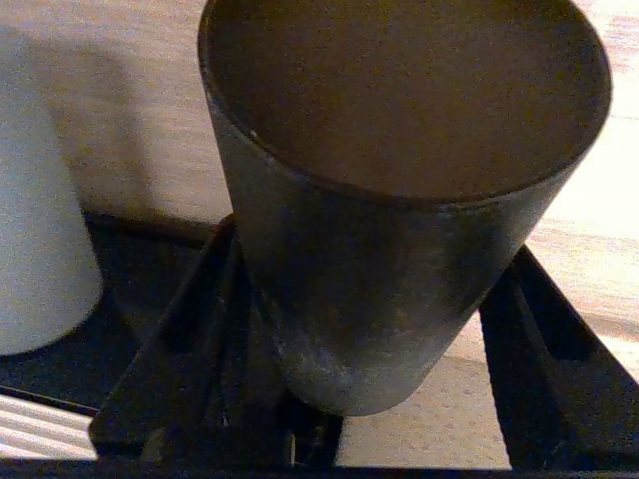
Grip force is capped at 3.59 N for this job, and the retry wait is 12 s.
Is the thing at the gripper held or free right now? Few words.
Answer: Between the gripper fingers
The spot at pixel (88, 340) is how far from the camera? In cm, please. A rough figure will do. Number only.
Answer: 19
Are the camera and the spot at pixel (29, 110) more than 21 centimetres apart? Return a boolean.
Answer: False
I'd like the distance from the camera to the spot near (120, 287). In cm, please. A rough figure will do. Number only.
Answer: 21
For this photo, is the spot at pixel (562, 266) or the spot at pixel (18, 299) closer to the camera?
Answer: spot at pixel (18, 299)
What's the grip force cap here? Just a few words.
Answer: 3.59 N
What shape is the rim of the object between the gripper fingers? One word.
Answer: Round
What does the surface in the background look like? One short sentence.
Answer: It looks like light wood grain.
